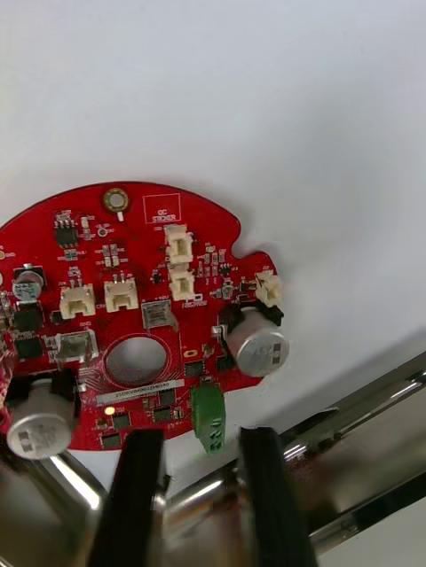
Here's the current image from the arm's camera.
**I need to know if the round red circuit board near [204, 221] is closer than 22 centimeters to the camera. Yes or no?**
Yes.

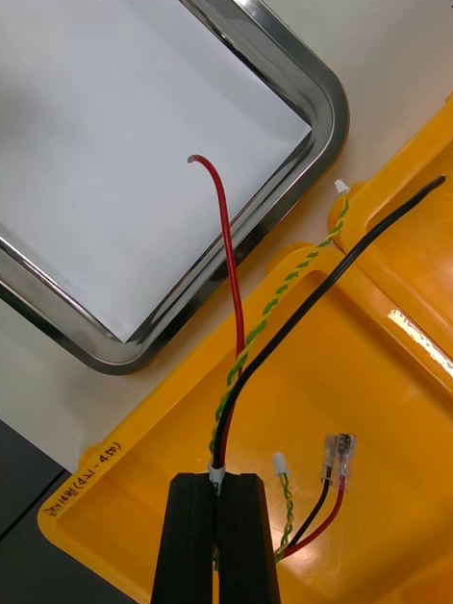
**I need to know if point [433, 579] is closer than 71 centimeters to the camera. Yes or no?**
Yes.

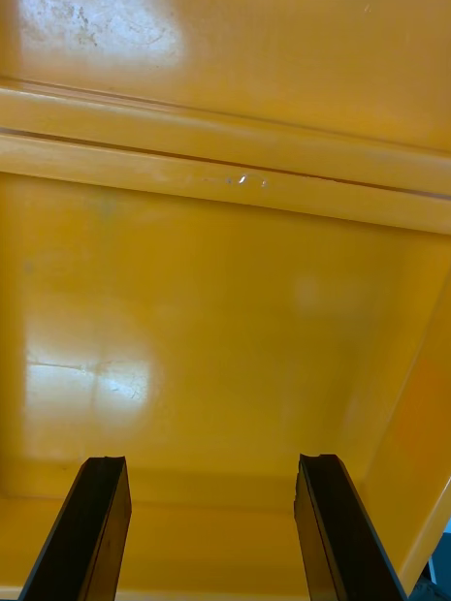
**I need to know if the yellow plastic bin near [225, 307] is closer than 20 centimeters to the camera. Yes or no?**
No.

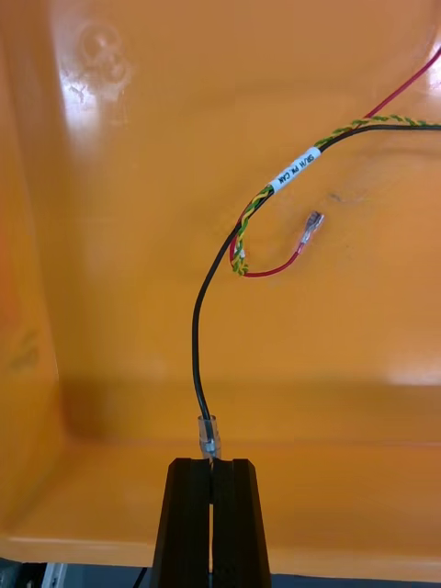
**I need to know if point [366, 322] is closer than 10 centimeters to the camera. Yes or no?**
No.

